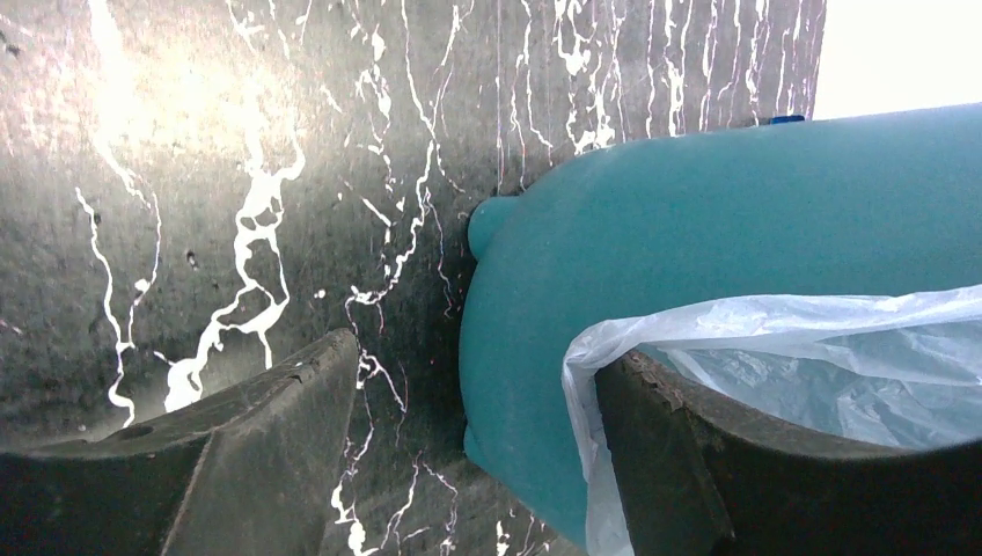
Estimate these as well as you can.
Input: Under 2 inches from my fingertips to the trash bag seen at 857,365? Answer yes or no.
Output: No
